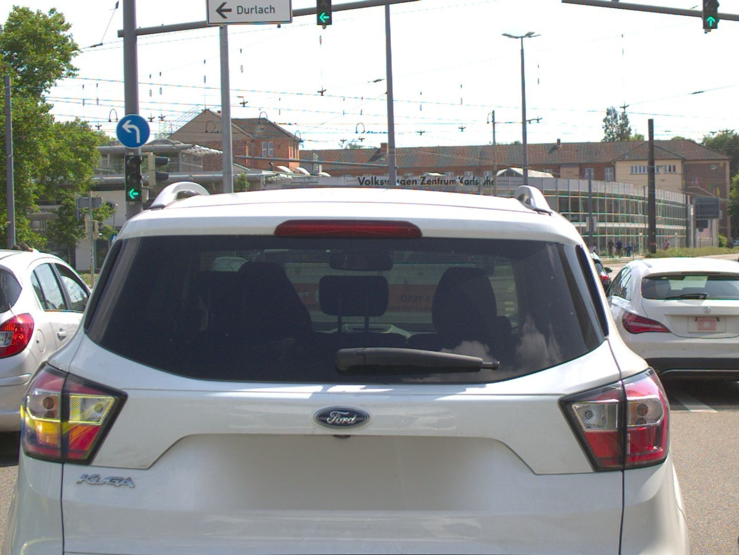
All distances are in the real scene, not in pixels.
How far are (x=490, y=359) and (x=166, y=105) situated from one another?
24.7 meters

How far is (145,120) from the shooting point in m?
27.8

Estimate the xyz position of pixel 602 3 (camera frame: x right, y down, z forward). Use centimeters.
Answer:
(416, -483, 2814)

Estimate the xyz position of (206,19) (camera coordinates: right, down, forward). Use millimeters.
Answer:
(-2848, -4474, 27658)

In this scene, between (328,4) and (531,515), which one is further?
(328,4)

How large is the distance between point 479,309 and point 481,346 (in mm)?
86

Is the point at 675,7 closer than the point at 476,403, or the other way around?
the point at 476,403

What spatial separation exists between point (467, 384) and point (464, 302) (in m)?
0.19

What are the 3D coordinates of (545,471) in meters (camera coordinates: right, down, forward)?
(0.40, 0.44, 3.63)

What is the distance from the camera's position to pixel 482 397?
11.9ft

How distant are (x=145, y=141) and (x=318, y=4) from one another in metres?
3.87

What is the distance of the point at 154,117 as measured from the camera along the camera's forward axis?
27.8 metres

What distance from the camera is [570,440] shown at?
361 cm

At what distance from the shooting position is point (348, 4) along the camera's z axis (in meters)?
27.7

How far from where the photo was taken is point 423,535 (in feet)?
11.7

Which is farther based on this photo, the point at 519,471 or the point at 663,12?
the point at 663,12

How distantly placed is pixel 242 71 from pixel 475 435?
32.1 metres

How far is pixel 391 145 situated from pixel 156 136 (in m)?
45.0

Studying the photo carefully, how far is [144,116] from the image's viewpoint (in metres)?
27.8

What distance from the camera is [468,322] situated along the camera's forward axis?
369cm

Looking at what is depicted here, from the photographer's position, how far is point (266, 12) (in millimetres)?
27751
